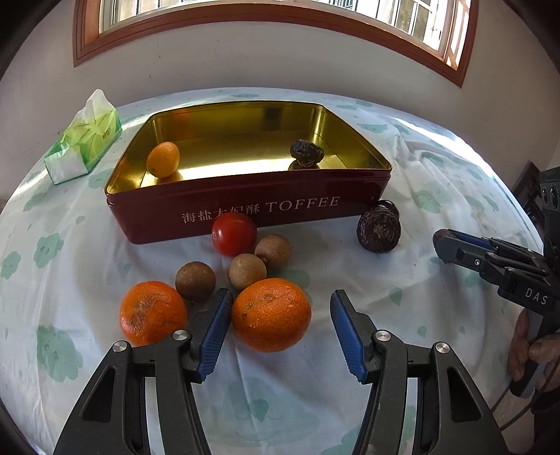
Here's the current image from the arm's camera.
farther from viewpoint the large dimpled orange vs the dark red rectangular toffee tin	the dark red rectangular toffee tin
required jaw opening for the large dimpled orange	3.9 cm
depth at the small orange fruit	18.0 cm
